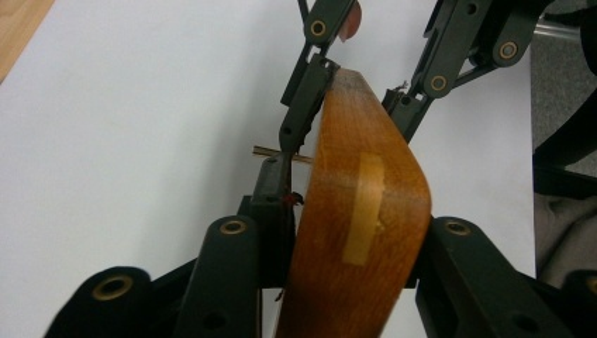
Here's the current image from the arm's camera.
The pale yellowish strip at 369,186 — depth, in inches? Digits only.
2.4

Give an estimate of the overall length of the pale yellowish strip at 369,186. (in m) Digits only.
0.023

